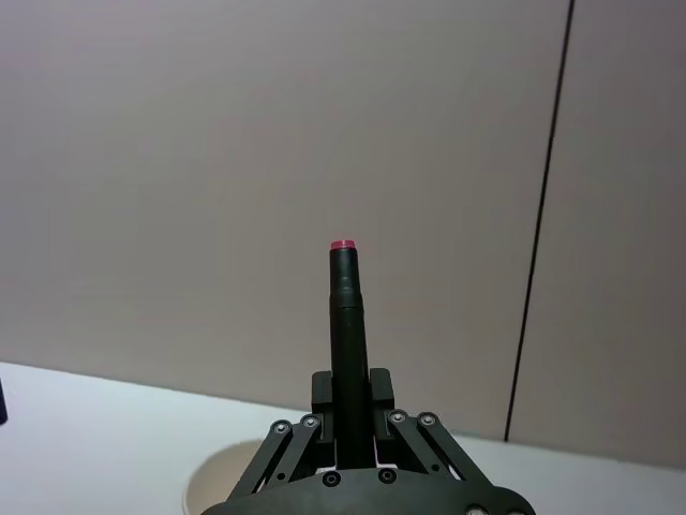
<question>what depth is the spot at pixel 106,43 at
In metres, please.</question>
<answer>0.457 m</answer>
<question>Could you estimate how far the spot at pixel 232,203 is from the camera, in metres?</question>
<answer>0.477 m</answer>
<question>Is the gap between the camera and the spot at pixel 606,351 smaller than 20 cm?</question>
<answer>No</answer>
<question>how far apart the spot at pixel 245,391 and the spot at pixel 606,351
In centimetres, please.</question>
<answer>41.2 cm</answer>
